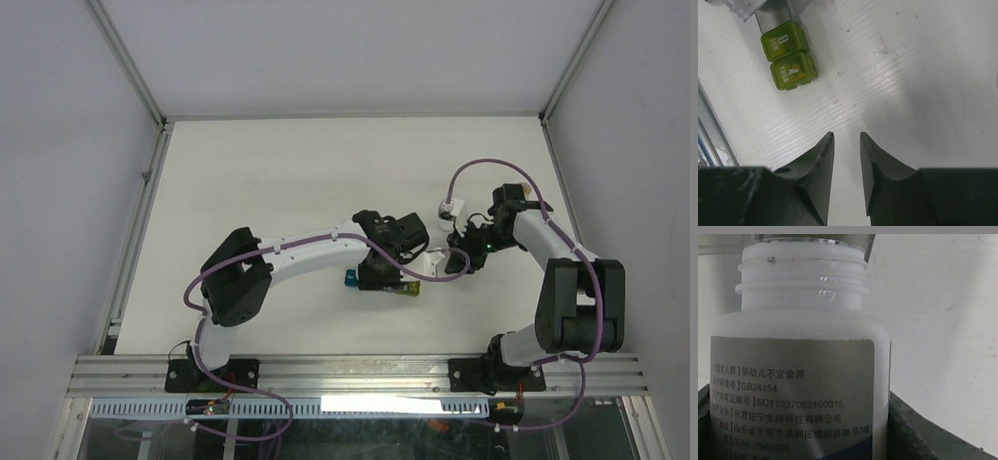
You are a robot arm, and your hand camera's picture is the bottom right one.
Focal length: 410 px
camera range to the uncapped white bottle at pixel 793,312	10 cm.
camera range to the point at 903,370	20 cm.
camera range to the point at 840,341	10 cm.
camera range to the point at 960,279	17 cm.
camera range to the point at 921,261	16 cm.
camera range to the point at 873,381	10 cm.
